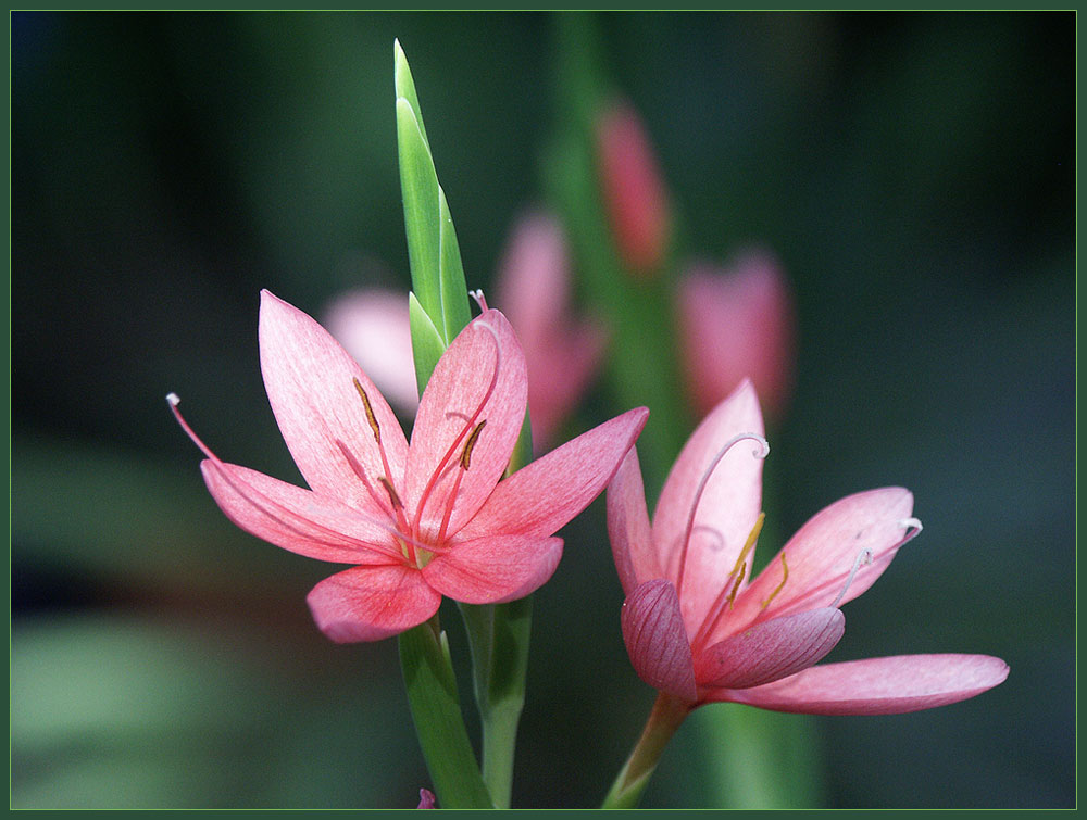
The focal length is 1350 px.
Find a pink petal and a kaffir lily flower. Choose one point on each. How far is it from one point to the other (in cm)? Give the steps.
Pink petal: pixel (876, 685), depth ≈ 15.6 cm
Kaffir lily flower: pixel (413, 483), depth ≈ 16.8 cm
Difference across the image ≈ 5.9 cm
Depth difference = 16.8 − 15.6 = 1.2 cm
Straight-line distance = √(difference across the image² + depth difference²) = √(5.9² + 1.2²) = 6.0 cm
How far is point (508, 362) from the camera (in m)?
0.158
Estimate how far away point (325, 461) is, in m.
0.166
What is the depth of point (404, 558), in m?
0.162
